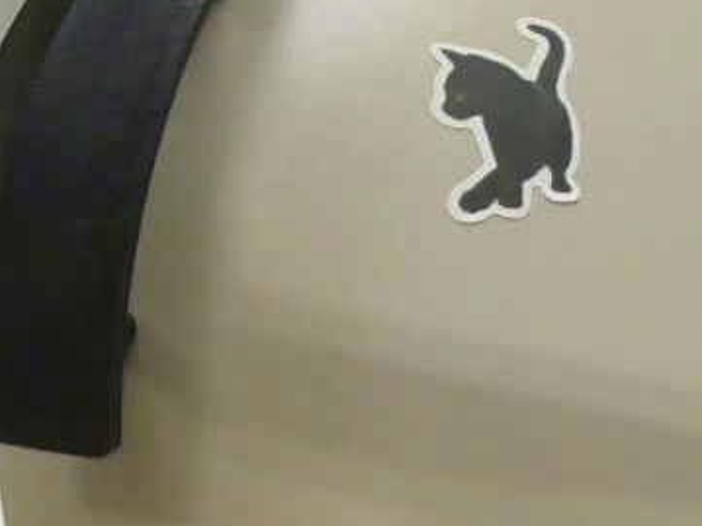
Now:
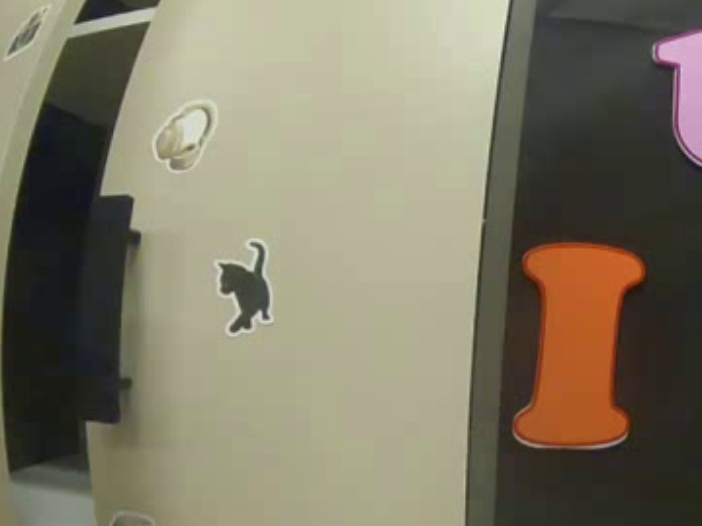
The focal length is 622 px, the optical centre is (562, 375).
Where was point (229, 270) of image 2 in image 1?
[475, 85]
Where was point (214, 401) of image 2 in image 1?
[395, 412]
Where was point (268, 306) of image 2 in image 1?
[578, 174]
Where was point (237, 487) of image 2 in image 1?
out of view
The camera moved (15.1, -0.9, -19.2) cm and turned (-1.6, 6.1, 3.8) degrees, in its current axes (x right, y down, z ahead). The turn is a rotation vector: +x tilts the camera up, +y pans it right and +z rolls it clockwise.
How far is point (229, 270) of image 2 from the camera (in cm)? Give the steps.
In image 1: (475, 85)
Lens distortion: too large to triangulate
Estimated depth ≈ 31.3 cm
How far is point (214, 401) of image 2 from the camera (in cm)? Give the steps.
In image 1: (395, 412)
Lens distortion: too large to triangulate
Estimated depth ≈ 31.7 cm
